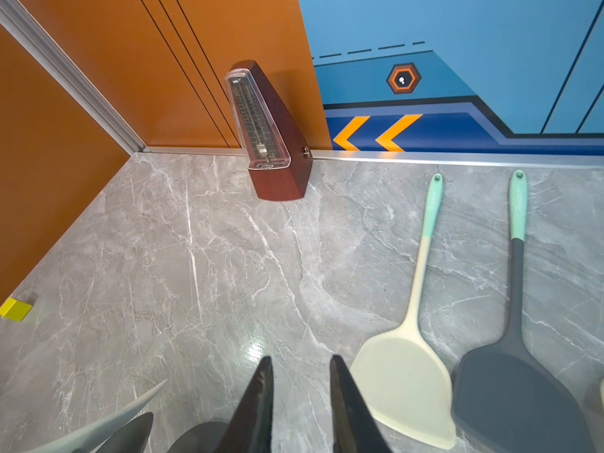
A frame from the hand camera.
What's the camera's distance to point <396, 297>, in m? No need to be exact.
0.32
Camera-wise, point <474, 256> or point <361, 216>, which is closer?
point <474, 256>
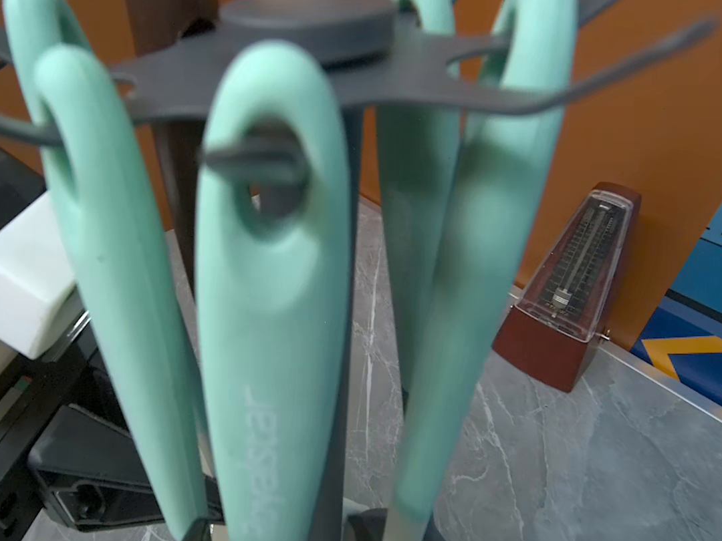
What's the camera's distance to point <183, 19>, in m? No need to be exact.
0.08
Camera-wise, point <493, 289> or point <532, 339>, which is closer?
point <493, 289>
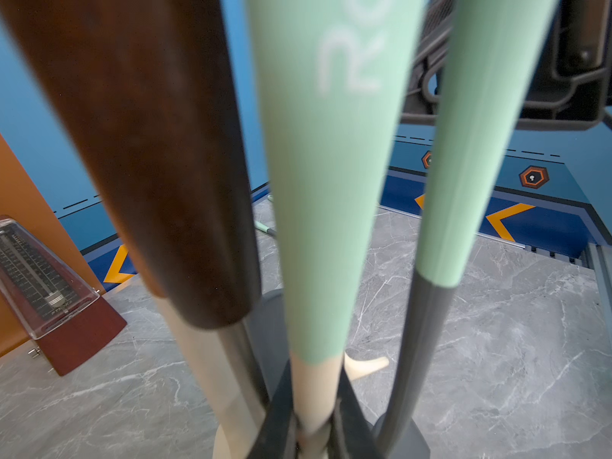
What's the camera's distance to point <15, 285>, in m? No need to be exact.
0.33
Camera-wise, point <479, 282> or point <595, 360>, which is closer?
point <595, 360>
